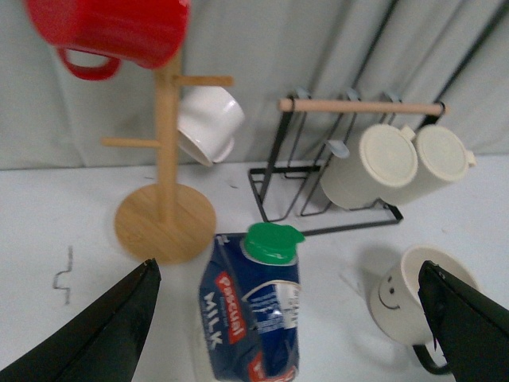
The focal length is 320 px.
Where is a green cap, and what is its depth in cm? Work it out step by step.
Pixel: (271, 243)
Edge pixels: (245, 240), (295, 246)
Size in pixels = √((295 − 245)² + (246 − 240)²) = 50 px
Real size ≈ 2.8 cm
Depth = focal length × real size ÷ size in pixels = 320 × 2.8 ÷ 50 = 17.9 cm
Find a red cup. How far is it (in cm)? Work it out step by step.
Pixel: (141, 32)
Edge pixels: (45, 40), (182, 40)
Size in pixels = 182 − 45 = 137 px
Real size ≈ 7.8 cm
Depth = focal length × real size ÷ size in pixels = 320 × 7.8 ÷ 137 = 18.2 cm
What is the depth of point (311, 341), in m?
0.35
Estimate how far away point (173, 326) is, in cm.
32.8
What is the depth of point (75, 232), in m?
0.38
